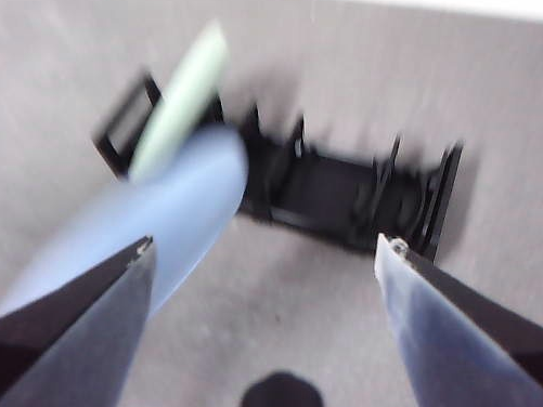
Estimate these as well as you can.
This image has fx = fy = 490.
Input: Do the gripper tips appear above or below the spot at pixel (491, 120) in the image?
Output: The gripper tips appear below the spot at pixel (491, 120) in the image.
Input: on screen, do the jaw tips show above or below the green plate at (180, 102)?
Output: The jaw tips appear below the green plate at (180, 102) in the camera image.
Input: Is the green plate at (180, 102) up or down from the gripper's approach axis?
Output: Go down.
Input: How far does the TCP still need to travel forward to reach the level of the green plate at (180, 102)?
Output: Estimated 0.364 m.
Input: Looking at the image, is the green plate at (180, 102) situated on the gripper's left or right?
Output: The green plate at (180, 102)? left.
